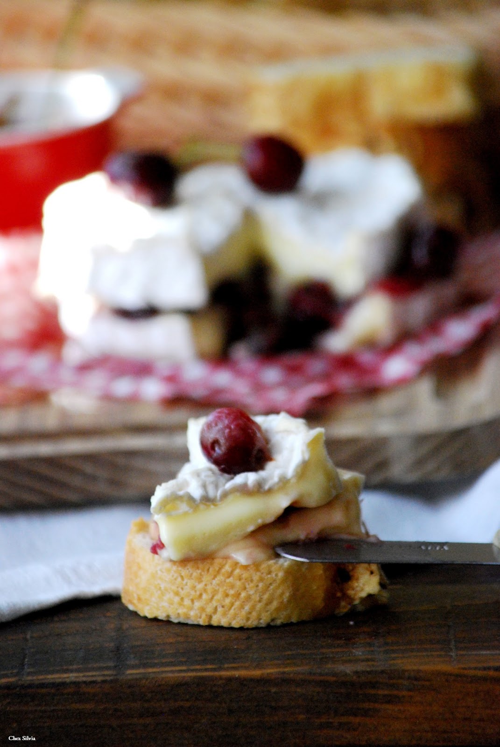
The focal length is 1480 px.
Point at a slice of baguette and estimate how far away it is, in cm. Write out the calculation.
Position in the image: (241, 588)
Opposite edges: (124, 582), (384, 595)
Span in the image = √((384 - 124)² + (595 - 582)²) = 260 px
Physical span ≈ 6.3 cm
Depth = focal length · physical span / span in the image = 1480 · 6.3 / 260 = 35.9 cm
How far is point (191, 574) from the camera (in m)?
0.361
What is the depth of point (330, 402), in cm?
51.9
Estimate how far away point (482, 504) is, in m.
0.425
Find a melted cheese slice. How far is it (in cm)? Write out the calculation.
Position in the image: (244, 509)
Opposite edges: (162, 541), (335, 471)
Span in the image = √((335 - 162)² + (541 - 471)²) = 187 px
Physical span ≈ 4.5 cm
Depth = focal length · physical span / span in the image = 1480 · 4.5 / 187 = 35.6 cm
